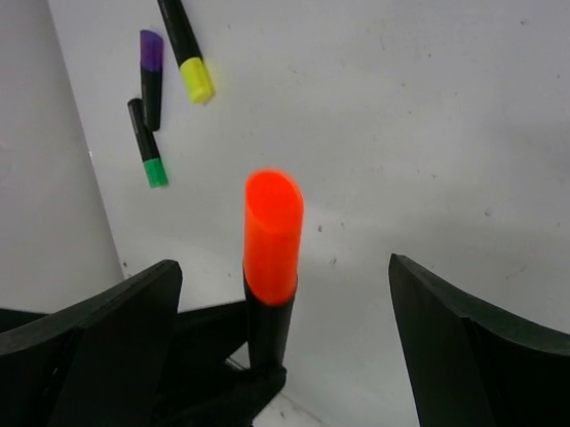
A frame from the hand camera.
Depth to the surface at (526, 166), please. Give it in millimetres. about 186 millimetres
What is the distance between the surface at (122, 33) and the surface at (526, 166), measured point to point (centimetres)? about 43.8 centimetres
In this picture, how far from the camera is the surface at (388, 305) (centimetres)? about 28.0 centimetres
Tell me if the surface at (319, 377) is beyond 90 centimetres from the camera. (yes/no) no
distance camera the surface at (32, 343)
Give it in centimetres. about 7.4 centimetres
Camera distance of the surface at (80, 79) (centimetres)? about 60.4 centimetres
